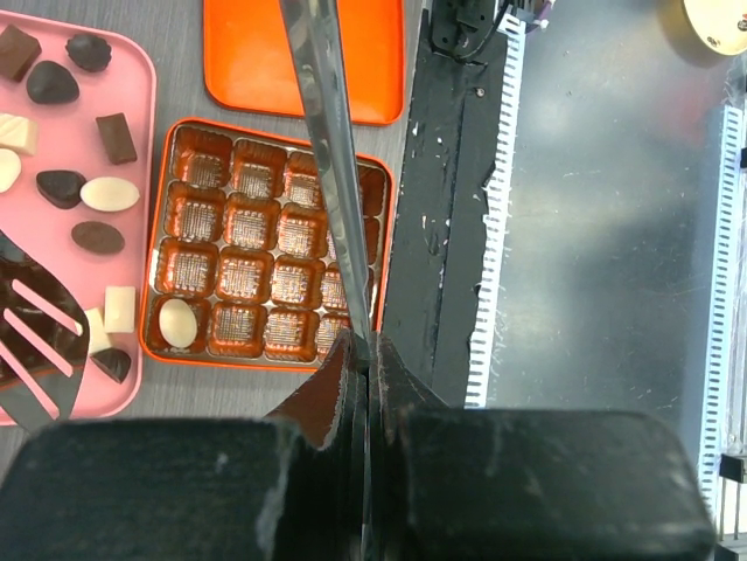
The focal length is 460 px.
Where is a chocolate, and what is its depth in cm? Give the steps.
Position in the image: (112, 125)
Opposite edges: (109, 116), (123, 163)
Size in pixels = sqrt((123 - 109)^2 + (163 - 116)^2) = 49 px
Actual size: about 3.8 cm
Distance from the camera = focal length * actual size / size in pixels = 460 * 3.8 / 49 = 35.7 cm
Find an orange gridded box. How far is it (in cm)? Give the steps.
Position in the image: (242, 248)
Opposite edges: (238, 365), (269, 135)
Size in pixels = sqrt((269 - 238)^2 + (365 - 135)^2) = 232 px
Actual size: about 18.2 cm
Distance from the camera = focal length * actual size / size in pixels = 460 * 18.2 / 232 = 36.1 cm
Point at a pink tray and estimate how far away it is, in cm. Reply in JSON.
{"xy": [123, 88], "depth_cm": 37.0}
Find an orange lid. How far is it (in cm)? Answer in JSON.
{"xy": [250, 76], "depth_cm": 40.7}
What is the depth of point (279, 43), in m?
0.417
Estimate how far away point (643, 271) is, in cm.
56.8
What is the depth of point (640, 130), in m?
0.573
